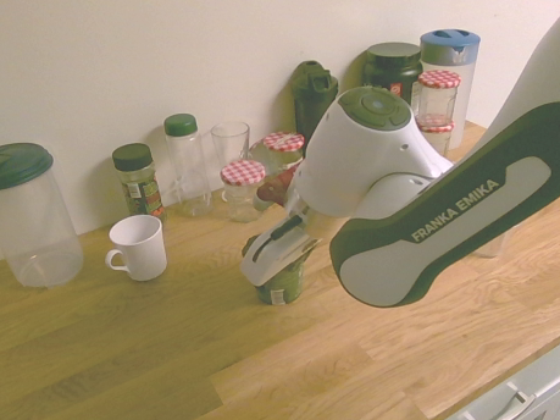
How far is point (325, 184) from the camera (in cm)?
50.2
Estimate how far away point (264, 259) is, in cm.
55.9
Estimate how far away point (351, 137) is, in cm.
45.0
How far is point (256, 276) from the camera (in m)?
0.582
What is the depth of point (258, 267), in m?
0.572
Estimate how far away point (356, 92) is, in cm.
46.6
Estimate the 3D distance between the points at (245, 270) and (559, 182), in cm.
36.4
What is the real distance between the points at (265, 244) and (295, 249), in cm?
7.3
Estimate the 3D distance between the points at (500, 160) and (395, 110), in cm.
14.9
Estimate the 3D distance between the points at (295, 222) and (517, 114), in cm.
28.2
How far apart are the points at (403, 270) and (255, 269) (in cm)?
21.4
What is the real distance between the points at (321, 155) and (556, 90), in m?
0.225
